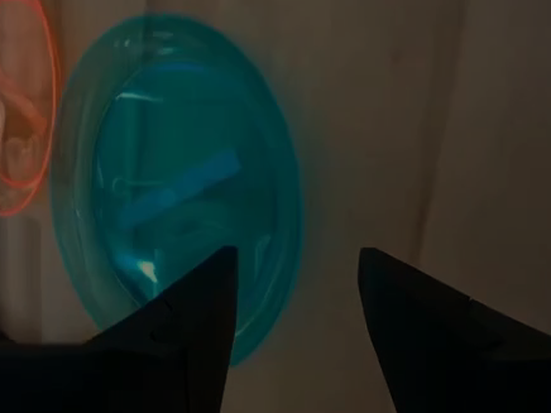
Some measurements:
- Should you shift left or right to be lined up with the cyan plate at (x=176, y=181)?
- Left.
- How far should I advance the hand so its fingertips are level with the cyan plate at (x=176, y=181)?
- ~88 mm.
